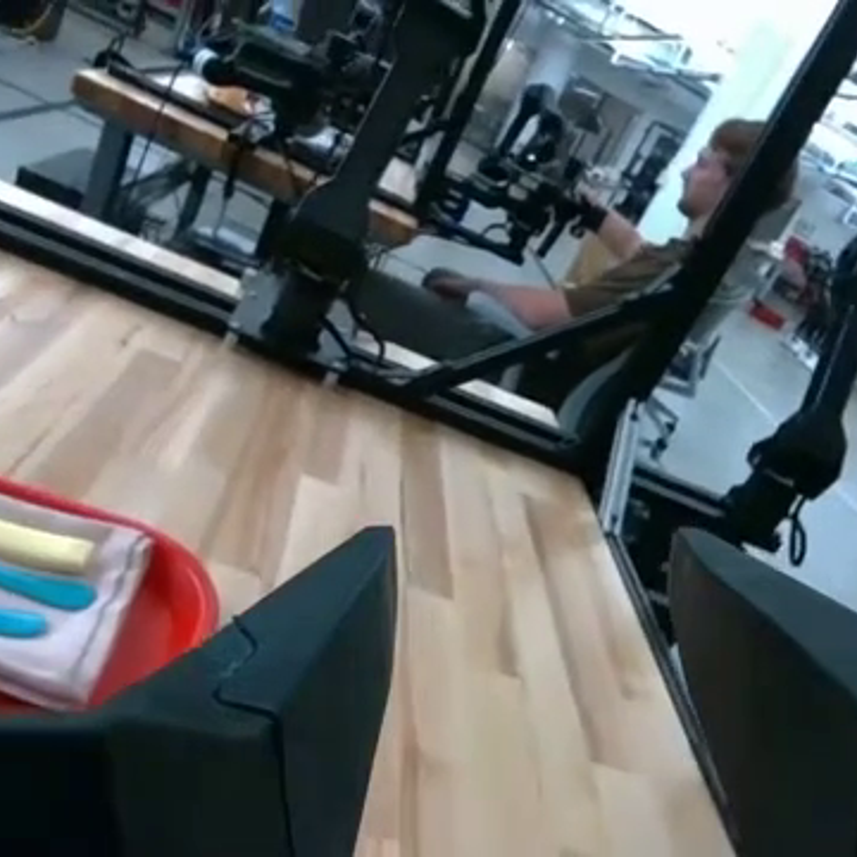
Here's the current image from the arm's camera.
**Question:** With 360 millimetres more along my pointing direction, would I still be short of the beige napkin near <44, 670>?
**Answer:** no

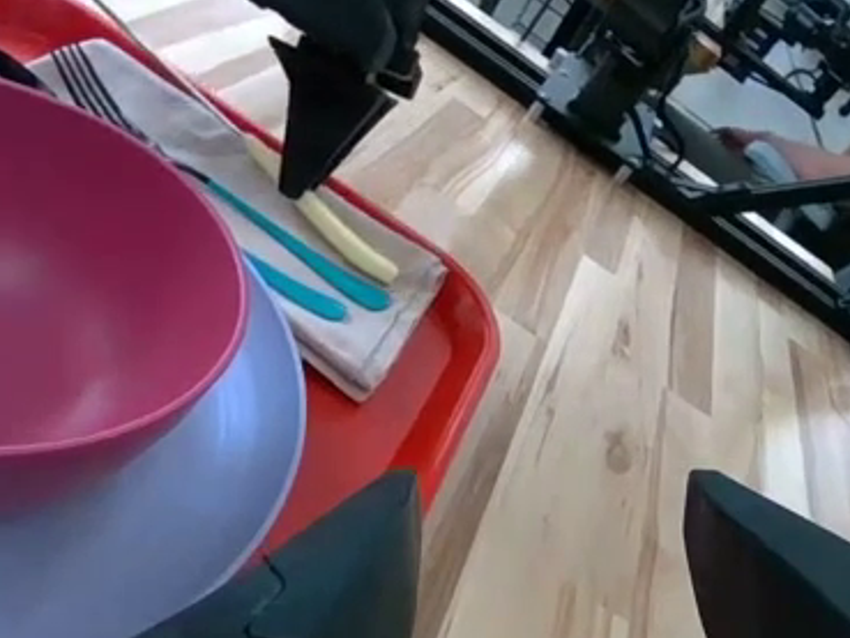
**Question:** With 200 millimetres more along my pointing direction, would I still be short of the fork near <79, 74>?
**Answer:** yes

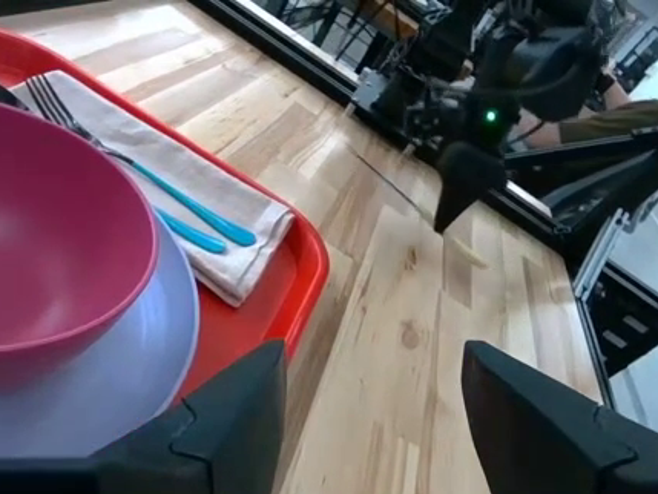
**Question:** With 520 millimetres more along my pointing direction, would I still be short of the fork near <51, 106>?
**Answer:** no

